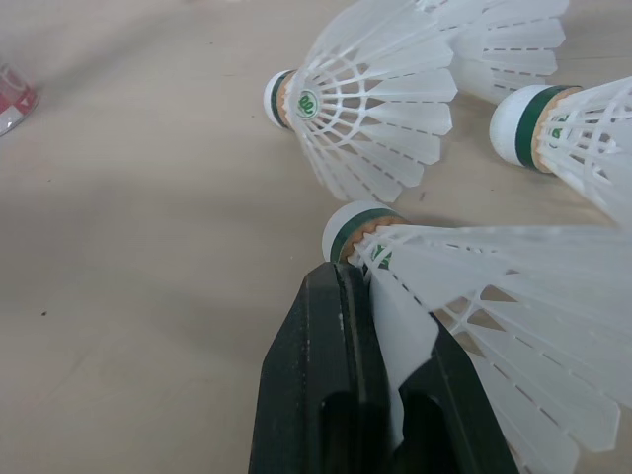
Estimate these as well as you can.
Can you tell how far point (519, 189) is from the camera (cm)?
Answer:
13.0 cm
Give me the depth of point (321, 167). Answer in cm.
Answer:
15.5 cm
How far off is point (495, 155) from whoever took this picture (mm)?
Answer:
142 mm
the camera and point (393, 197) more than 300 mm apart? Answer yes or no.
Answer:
no
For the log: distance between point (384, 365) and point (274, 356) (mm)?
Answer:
19 mm
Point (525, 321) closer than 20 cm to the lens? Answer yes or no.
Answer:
yes
